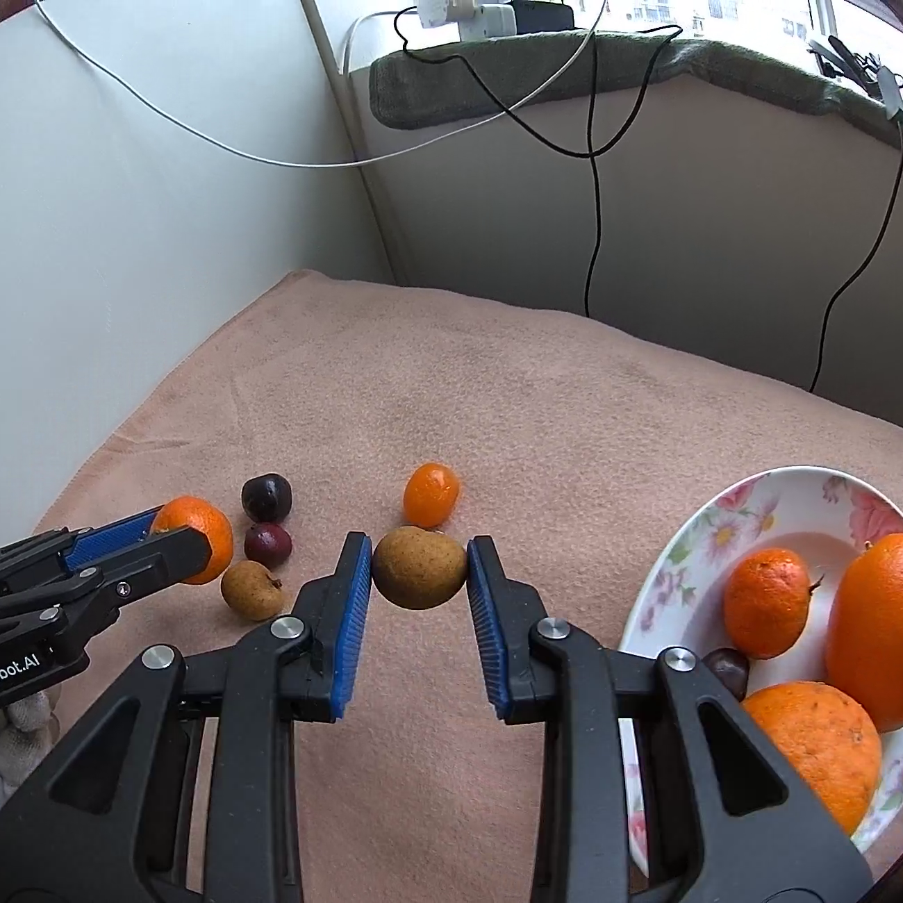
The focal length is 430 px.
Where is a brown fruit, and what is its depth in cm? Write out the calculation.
Position in the image: (417, 565)
Edge pixels: (408, 609), (428, 531)
Size in pixels = √((428 − 408)² + (609 − 531)²) = 81 px
Physical size ≈ 2.2 cm
Distance from the camera = focal length × physical size ÷ size in pixels = 430 × 2.2 ÷ 81 = 11.7 cm
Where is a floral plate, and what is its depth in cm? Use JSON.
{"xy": [694, 562], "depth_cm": 12.7}
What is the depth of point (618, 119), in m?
0.23
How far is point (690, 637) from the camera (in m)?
0.12
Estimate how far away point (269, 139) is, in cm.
32.0
